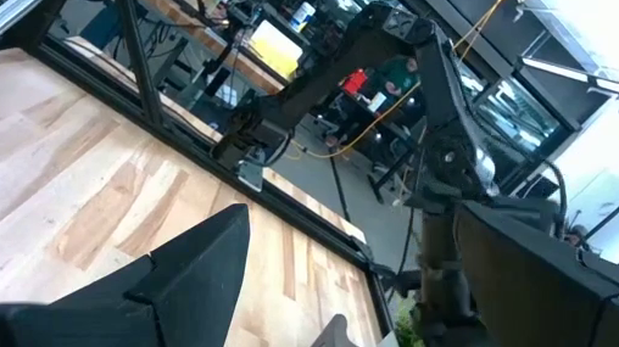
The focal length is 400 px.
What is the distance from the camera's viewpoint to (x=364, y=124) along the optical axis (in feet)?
13.984

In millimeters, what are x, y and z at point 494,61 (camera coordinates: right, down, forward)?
(1953, -1186, 4064)

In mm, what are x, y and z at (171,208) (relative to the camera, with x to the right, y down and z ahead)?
(-193, 49, 563)

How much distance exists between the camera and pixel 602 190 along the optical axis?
12.386 feet

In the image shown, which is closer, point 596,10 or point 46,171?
point 46,171

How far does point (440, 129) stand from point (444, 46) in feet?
0.401

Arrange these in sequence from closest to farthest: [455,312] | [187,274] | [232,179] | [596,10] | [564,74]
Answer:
[187,274] < [455,312] < [232,179] < [596,10] < [564,74]

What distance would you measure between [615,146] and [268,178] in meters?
4.453

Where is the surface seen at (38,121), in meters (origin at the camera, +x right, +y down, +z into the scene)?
(-0.347, -0.067, 0.513)

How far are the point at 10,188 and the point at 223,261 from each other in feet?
1.409

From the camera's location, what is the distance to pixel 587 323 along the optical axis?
0.060 meters

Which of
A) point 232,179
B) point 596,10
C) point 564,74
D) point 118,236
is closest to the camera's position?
point 118,236

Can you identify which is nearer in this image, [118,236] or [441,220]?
[441,220]

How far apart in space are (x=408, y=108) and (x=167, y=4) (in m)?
3.068

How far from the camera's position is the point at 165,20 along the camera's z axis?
158.7cm

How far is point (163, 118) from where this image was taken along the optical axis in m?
0.688

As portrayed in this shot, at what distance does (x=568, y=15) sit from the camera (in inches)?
152.83

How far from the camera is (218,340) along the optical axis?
86 millimetres

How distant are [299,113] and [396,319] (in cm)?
34.8

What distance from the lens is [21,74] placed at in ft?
1.838

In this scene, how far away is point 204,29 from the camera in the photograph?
1.623 m

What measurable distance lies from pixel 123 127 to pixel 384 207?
392.5 centimetres

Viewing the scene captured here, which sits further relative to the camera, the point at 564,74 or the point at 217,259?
the point at 564,74
